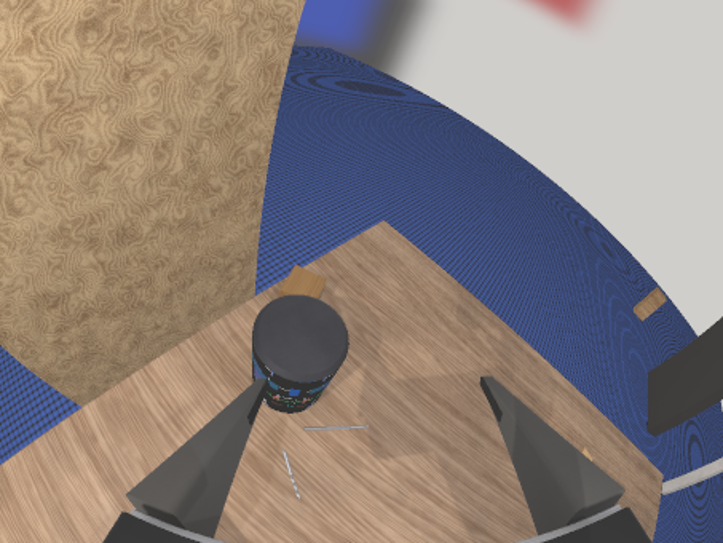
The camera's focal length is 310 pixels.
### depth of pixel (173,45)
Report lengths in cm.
30.8 cm

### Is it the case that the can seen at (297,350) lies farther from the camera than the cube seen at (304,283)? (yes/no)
No

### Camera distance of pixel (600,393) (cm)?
137.0 cm

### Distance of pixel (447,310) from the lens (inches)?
17.1 in

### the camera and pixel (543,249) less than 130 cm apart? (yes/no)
No

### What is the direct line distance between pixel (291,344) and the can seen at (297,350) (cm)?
0.7 cm

